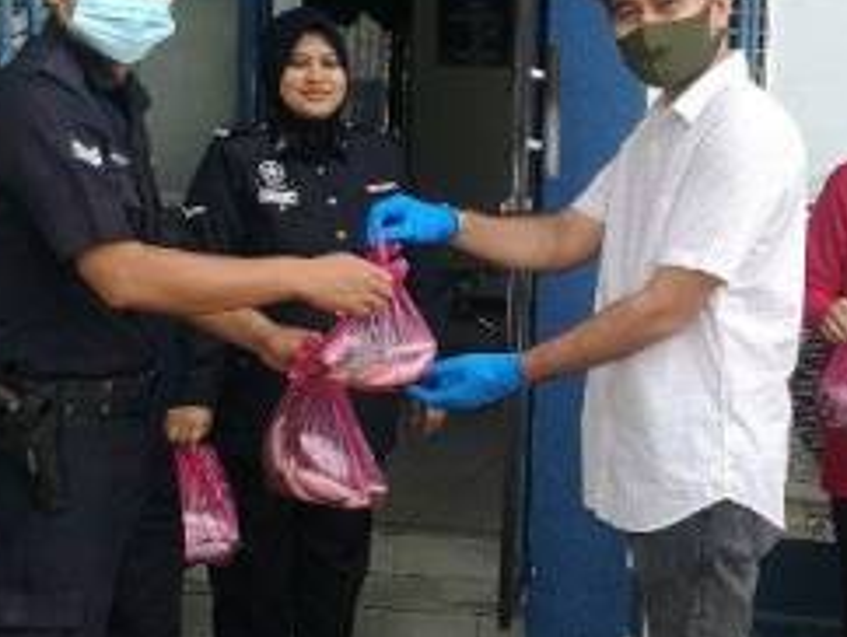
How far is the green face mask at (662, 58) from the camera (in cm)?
248.0
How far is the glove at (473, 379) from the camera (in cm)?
242.0
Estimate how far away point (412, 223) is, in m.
2.507
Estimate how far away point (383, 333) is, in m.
2.477
